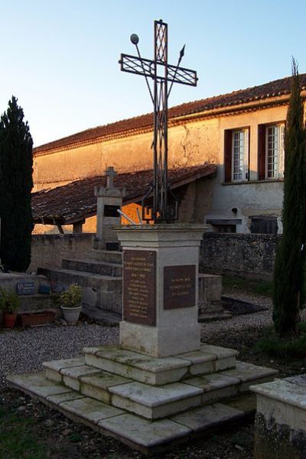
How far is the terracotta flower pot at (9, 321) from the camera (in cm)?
959.4
